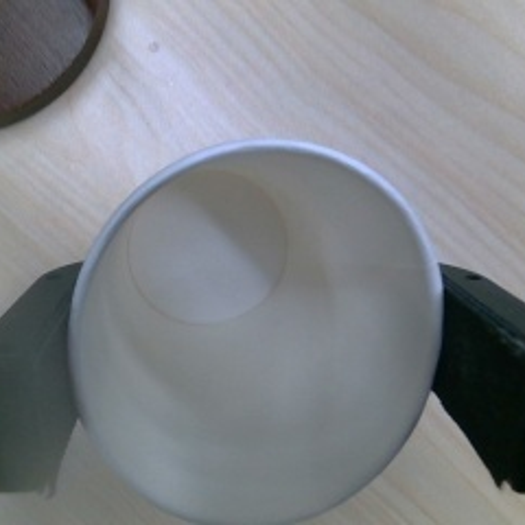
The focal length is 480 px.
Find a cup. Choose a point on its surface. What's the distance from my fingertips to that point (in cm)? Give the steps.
Where the fingertips would meet: at (253, 289), depth ≈ 11.2 cm
Cup: at (257, 322), depth ≈ 14.4 cm
Forward = object depth - fingertip depth = 14.4 - 11.2 = 3.2 cm
Right of the fingertips ≈ 0.4 cm
Down from the fingertips ≈ 1.2 cm
Total distance = sqrt(forward^2 + right^2 + down^2) = sqrt(3.2^2 + 0.4^2 + 1.2^2) = 3.4 cm
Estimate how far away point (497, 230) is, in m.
0.171
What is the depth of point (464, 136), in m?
0.171
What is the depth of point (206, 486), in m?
0.085
